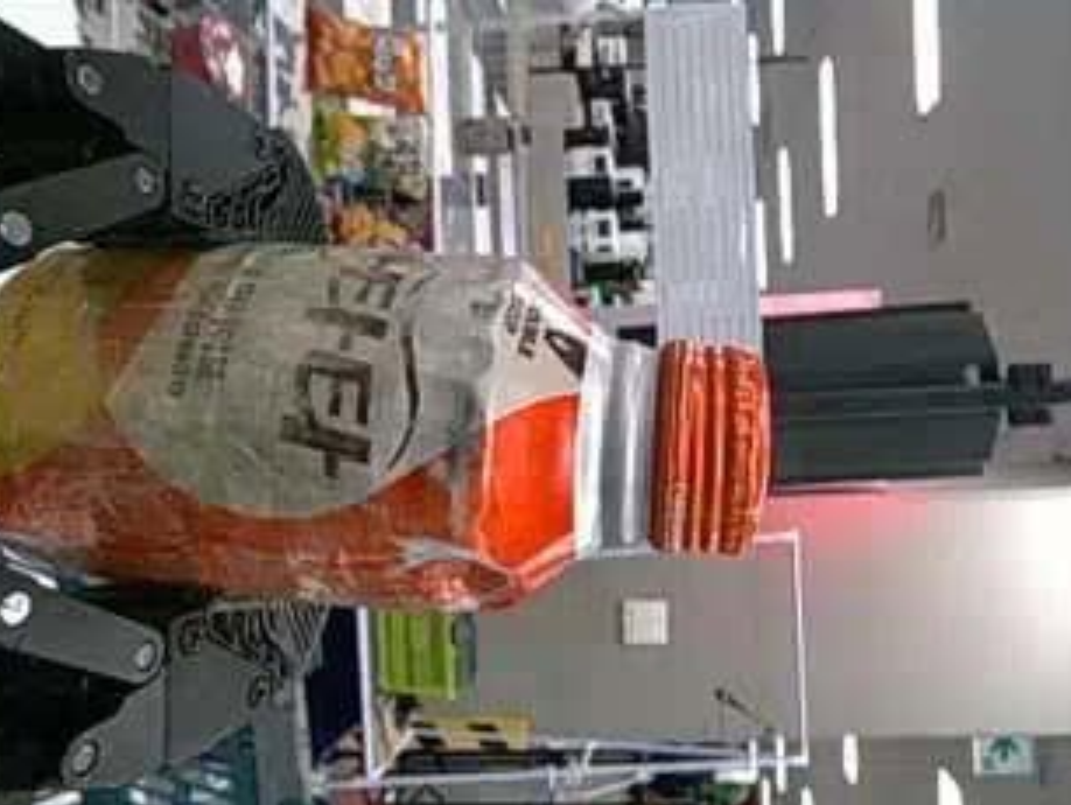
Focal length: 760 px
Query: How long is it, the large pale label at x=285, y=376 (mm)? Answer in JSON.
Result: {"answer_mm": 79}
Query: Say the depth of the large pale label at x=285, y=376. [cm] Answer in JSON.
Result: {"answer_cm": 12.5}
